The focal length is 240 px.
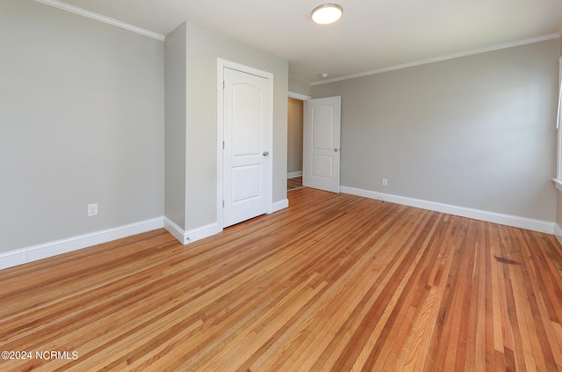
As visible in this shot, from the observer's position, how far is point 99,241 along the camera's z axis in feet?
8.65

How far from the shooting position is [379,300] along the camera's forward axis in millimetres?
1768

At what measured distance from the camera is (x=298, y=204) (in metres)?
4.31

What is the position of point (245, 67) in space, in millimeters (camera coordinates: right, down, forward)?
(-466, -1553, 3137)

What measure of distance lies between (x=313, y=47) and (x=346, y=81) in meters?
1.85

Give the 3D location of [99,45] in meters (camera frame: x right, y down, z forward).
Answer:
(-1.88, -1.46, 2.49)

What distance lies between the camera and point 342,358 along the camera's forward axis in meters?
1.29

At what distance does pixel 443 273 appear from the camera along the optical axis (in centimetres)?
215

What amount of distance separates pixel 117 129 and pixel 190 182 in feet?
3.28

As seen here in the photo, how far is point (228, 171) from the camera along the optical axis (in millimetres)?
3117

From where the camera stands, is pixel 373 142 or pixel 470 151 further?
pixel 373 142

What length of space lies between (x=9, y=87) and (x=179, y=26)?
1.63 metres

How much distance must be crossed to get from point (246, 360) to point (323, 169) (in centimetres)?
444

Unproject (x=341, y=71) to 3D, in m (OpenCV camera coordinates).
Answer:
(1.12, -2.13, 4.47)

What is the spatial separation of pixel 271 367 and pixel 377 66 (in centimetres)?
454

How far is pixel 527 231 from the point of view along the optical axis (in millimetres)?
3135

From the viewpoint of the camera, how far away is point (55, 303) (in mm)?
1691

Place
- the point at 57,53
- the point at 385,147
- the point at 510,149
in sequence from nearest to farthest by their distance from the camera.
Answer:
the point at 57,53 < the point at 510,149 < the point at 385,147

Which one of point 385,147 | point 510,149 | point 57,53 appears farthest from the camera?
point 385,147

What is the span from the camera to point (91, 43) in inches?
96.0

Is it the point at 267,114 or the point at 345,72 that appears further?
the point at 345,72

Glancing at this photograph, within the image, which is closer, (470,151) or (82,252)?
(82,252)

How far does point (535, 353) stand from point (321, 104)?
4.74m
